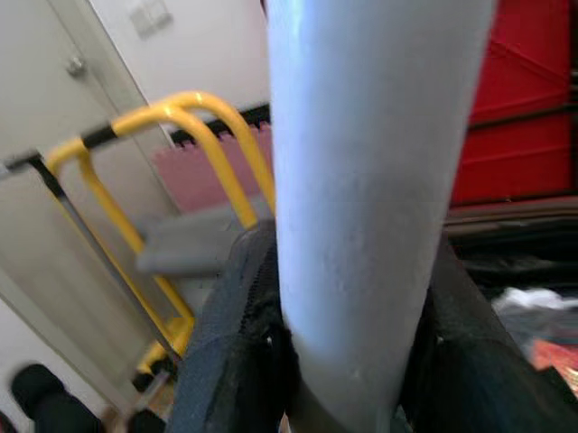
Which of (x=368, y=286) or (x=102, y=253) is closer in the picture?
(x=368, y=286)

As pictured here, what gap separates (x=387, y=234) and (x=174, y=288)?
45.59 inches

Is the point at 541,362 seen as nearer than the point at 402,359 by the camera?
No

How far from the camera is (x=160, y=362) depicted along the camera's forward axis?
1063 millimetres

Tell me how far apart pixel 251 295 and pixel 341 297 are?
0.65 inches

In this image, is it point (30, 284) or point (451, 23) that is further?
point (30, 284)

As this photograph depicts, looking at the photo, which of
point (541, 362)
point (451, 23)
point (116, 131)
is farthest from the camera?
point (116, 131)

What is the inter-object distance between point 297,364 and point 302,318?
0.39 inches

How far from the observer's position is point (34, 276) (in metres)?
0.974

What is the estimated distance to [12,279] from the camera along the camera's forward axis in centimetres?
92.3

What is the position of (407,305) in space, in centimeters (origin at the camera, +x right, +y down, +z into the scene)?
(1.8, 1.4, 5.7)

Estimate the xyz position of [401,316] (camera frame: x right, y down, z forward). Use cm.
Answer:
(1.7, 1.6, 5.7)

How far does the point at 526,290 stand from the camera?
2.026 ft

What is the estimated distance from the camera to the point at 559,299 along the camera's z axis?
0.566 meters

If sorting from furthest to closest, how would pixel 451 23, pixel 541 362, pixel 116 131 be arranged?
pixel 116 131 > pixel 541 362 > pixel 451 23

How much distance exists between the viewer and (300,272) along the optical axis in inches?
2.21

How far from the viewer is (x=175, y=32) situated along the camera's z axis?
1046mm

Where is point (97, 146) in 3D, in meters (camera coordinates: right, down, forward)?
(-0.442, -0.151, 0.839)

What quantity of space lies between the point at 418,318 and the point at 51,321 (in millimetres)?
1156

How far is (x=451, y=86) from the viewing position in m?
0.050

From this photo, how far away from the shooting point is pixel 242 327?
0.190 feet

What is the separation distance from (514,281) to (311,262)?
71.0cm
